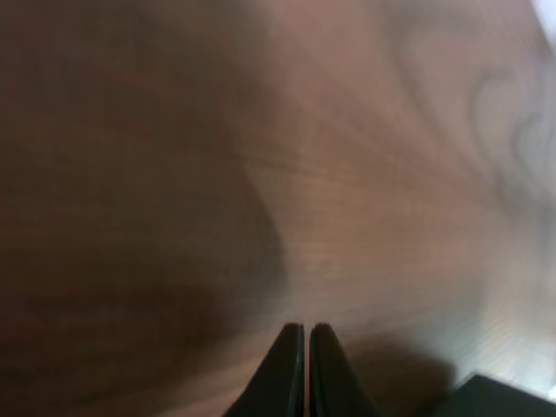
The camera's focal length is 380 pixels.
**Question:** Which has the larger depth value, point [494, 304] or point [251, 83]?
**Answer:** point [494, 304]

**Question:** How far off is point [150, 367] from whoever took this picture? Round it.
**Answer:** about 9 centimetres

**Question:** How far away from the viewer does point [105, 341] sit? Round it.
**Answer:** about 8 centimetres

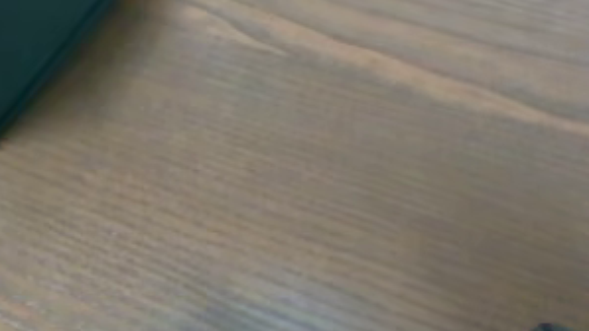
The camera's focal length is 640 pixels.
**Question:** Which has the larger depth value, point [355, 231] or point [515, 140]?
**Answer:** point [515, 140]

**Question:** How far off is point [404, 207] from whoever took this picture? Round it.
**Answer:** about 25 centimetres

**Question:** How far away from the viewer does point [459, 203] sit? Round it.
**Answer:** about 25 centimetres

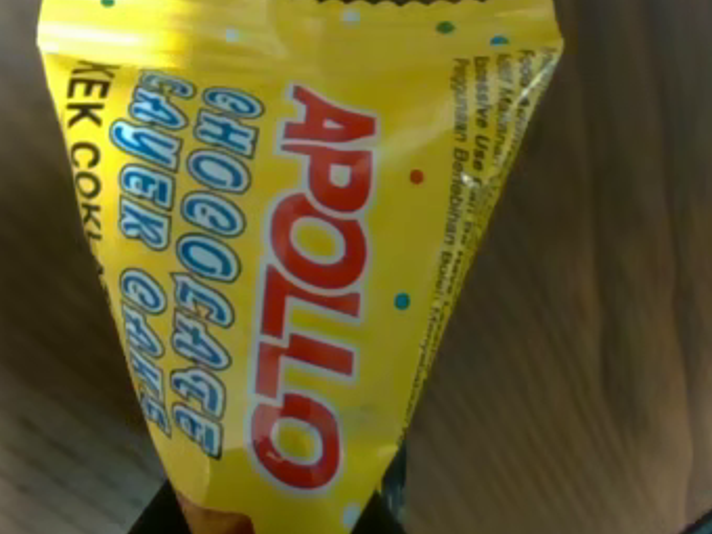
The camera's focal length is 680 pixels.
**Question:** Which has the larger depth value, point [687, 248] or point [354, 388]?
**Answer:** point [687, 248]

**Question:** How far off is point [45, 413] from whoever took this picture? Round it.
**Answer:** about 9 centimetres

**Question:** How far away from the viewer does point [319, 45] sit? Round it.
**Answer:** about 8 centimetres

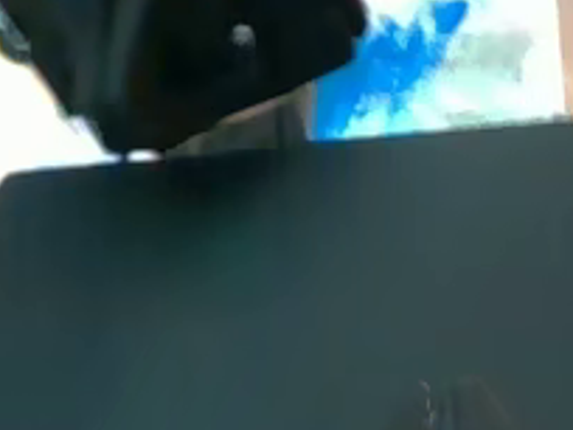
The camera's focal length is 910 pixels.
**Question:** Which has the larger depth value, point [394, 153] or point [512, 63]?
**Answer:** point [512, 63]

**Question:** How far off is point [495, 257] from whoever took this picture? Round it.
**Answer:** about 22 centimetres

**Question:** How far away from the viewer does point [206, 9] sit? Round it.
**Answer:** about 27 centimetres

